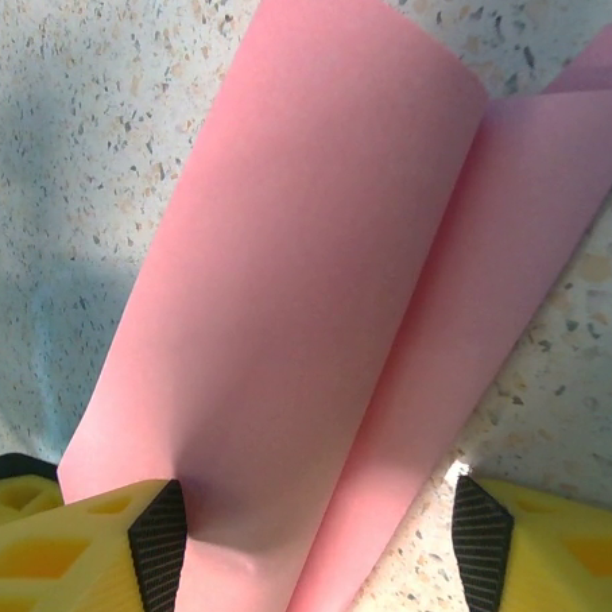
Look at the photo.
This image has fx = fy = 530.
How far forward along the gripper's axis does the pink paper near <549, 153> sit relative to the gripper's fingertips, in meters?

Around 0.010 meters.

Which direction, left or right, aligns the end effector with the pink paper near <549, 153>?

Right.

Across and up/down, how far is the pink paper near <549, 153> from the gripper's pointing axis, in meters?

Right 0.032 meters, up 0.059 meters.

